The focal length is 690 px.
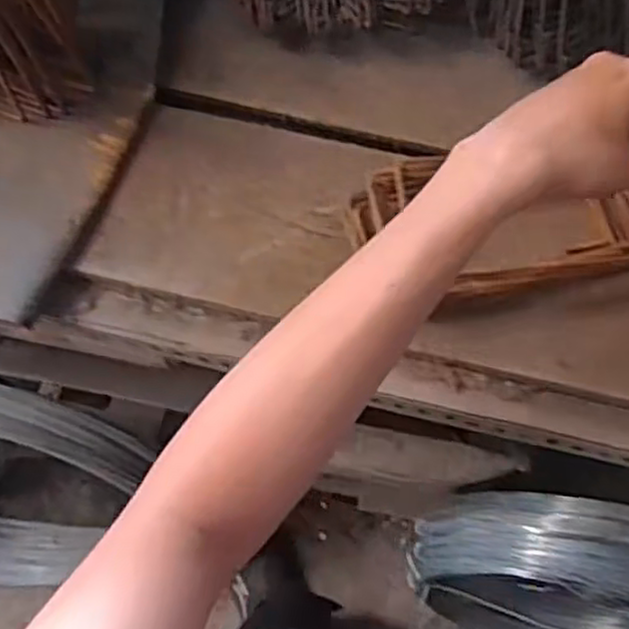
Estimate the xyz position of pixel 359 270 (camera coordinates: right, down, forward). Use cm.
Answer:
(2.3, -2.3, 34.1)

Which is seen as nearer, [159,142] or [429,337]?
[429,337]

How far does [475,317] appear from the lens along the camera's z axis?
505mm

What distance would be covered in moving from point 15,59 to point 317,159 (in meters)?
0.240

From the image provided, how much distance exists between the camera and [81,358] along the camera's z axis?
0.838 meters

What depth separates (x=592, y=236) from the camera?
518 mm

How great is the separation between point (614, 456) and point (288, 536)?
103.9 cm

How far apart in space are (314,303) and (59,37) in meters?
0.315

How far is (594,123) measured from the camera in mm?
317

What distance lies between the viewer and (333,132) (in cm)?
57.8

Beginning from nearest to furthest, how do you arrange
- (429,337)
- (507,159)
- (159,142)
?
1. (507,159)
2. (429,337)
3. (159,142)

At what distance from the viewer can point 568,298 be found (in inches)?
19.53

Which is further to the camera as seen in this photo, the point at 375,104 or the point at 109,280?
the point at 375,104

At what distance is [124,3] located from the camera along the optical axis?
2.146ft

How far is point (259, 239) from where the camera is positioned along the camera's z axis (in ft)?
1.752

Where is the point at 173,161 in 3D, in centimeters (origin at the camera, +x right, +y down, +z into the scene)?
(-11.3, -12.6, 55.4)

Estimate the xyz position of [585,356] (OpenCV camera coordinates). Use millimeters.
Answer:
(197, 28, 493)

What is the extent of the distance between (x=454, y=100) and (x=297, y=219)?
0.572ft

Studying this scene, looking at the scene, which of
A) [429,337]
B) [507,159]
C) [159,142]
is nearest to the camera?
[507,159]

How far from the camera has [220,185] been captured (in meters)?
0.552

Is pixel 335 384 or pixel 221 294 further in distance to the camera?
pixel 221 294

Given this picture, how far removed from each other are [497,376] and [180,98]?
1.133 feet

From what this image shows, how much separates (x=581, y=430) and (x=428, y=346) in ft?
0.413
